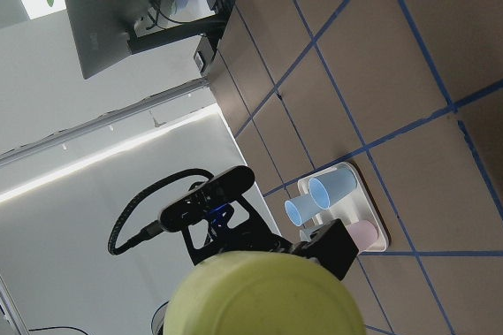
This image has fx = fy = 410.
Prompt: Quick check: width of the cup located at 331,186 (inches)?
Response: 2.5 inches

